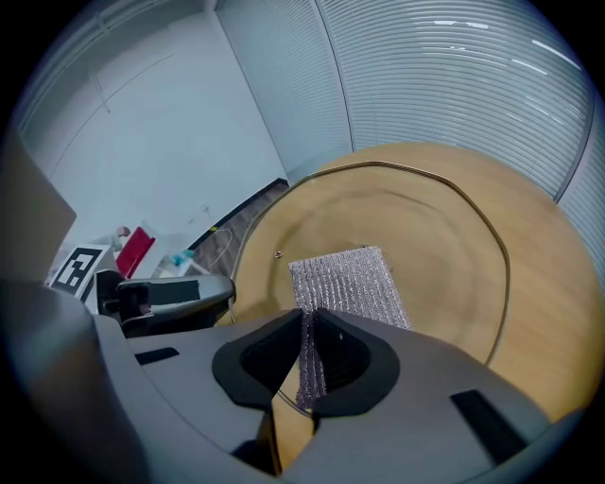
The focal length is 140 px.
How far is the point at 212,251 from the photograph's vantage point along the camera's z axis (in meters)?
1.48

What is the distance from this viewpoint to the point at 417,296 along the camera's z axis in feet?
0.46

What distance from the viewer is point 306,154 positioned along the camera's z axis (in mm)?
1165

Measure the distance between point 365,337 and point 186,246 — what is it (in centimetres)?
227.1

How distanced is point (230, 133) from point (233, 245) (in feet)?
4.01

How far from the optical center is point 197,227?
1568 mm

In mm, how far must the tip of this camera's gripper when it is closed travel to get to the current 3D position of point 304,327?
18

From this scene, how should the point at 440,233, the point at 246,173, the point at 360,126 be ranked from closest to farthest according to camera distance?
the point at 440,233 < the point at 360,126 < the point at 246,173

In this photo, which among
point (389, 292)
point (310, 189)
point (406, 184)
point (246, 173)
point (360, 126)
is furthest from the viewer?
point (246, 173)

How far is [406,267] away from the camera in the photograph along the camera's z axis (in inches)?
6.37

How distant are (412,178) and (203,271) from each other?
4.162ft

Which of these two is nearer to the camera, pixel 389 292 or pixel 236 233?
pixel 389 292

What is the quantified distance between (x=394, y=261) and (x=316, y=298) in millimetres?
123

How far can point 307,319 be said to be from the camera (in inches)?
4.22

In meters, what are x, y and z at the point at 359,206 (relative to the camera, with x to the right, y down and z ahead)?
(0.092, -0.063, 0.252)

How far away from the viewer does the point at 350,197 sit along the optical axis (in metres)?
0.28

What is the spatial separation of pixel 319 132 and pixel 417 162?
83.2 cm

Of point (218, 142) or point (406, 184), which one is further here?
point (218, 142)

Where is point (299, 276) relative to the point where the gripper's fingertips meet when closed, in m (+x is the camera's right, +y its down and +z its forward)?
(-0.003, -0.021, 0.017)

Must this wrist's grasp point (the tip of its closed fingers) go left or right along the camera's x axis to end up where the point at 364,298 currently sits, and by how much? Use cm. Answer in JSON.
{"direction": "right", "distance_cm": 5.3}

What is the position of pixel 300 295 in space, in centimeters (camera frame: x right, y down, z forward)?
(-0.8, 4.6, 11.6)

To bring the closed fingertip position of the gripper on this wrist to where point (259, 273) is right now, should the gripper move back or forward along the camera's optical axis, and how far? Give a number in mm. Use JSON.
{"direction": "forward", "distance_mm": 112}

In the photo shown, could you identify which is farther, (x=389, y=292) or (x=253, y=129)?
(x=253, y=129)

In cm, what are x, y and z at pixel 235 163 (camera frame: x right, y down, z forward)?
(-87.0, -91.3, 144.0)

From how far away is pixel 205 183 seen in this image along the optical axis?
1383 millimetres

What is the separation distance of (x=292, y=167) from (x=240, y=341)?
1698 millimetres

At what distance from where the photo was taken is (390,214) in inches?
8.70
